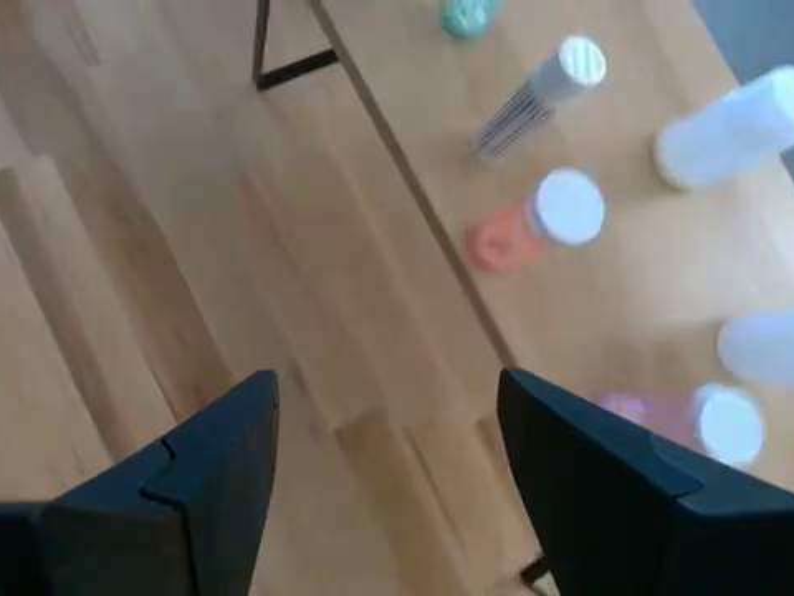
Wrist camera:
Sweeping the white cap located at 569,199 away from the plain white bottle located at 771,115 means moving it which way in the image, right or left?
left
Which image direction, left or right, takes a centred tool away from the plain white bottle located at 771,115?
left
